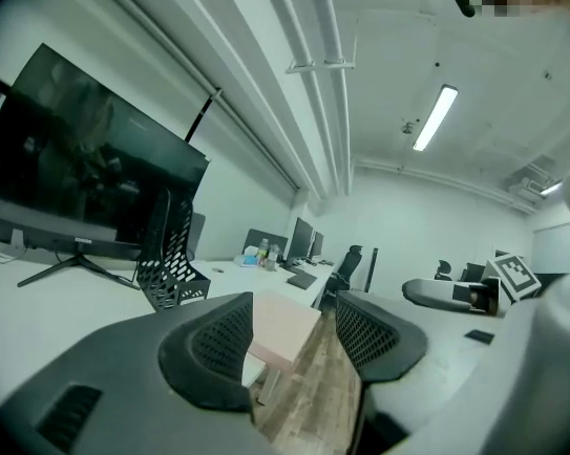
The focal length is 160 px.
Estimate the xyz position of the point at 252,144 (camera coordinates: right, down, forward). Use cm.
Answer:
(-29.8, -73.7, 128.6)

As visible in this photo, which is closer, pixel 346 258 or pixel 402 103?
pixel 402 103

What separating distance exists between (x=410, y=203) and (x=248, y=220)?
3.043 m

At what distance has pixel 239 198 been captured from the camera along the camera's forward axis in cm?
134.7

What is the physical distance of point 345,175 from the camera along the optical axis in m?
1.999

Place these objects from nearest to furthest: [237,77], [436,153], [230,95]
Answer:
1. [237,77]
2. [230,95]
3. [436,153]

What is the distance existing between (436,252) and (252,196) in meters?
3.330

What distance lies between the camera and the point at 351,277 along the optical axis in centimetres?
273.3

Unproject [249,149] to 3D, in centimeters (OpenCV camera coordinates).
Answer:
(-31.9, -67.7, 127.1)

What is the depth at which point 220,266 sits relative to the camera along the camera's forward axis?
34.19 inches

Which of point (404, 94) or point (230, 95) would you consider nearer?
point (230, 95)

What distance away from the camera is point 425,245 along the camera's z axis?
2.341 m

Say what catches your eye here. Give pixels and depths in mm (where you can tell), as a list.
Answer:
- folder (286, 327): 404 mm
- file holder (175, 251): 439 mm
- monitor (75, 179)

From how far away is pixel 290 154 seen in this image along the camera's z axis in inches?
59.59

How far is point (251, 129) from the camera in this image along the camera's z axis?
1.175 metres

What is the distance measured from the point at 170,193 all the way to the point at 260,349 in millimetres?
499

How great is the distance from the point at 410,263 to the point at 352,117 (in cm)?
283.1

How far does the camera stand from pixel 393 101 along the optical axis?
1572 mm
